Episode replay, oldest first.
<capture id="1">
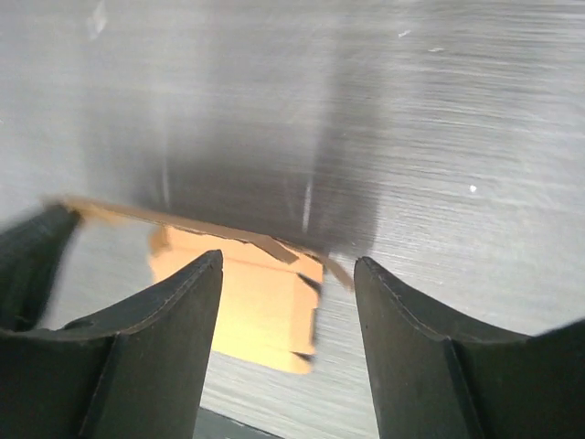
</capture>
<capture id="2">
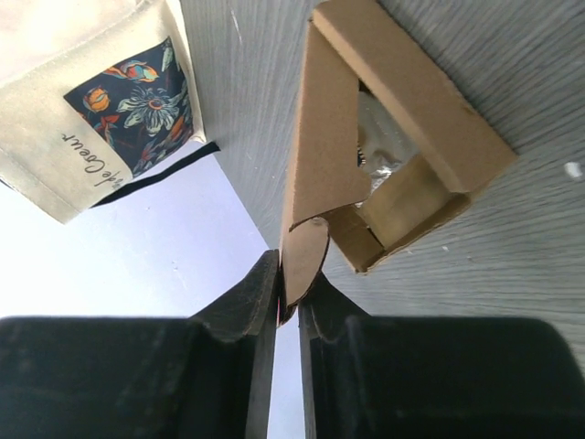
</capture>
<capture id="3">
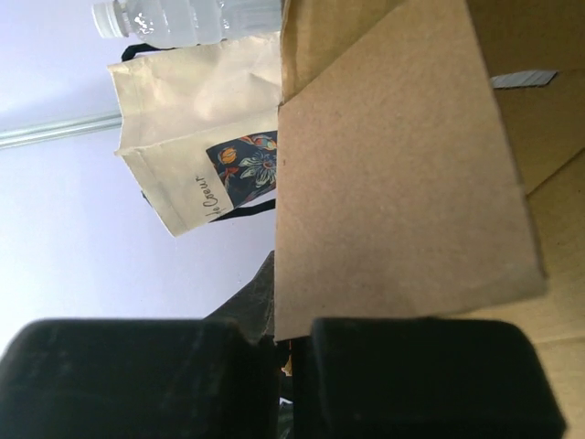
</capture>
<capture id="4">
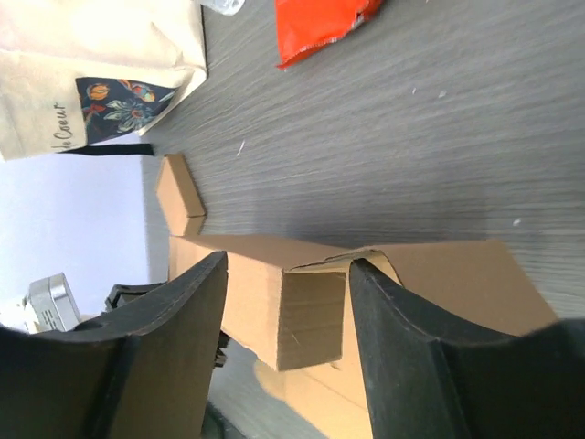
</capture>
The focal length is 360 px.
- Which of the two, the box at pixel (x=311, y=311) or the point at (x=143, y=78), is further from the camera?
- The point at (x=143, y=78)
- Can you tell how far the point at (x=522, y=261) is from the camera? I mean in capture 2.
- About 0.136 m
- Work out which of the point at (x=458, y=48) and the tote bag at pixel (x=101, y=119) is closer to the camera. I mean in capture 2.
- The point at (x=458, y=48)
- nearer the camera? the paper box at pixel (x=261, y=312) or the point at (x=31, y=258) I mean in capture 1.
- The point at (x=31, y=258)
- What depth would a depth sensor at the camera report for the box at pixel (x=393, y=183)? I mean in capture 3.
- About 0.070 m
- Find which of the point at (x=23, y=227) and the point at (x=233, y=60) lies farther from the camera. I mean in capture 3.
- The point at (x=23, y=227)
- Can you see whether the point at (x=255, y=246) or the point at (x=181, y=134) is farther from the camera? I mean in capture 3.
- The point at (x=255, y=246)
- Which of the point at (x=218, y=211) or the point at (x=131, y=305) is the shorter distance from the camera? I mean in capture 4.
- The point at (x=131, y=305)
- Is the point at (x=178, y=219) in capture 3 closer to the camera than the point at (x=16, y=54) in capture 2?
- No
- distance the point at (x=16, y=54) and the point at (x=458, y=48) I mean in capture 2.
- About 0.418 m
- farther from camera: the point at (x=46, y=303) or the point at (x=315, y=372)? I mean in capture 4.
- The point at (x=315, y=372)
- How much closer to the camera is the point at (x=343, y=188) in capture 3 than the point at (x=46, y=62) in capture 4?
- 0.342 m
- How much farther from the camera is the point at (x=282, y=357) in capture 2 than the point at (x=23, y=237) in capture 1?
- 0.483 m
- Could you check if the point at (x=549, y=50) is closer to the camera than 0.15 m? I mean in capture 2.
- Yes
